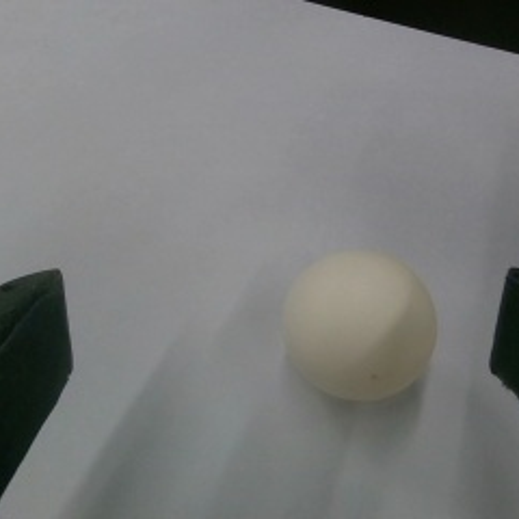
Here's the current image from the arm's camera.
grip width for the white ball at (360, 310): 3.8 centimeters
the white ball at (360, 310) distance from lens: 11.2 centimeters
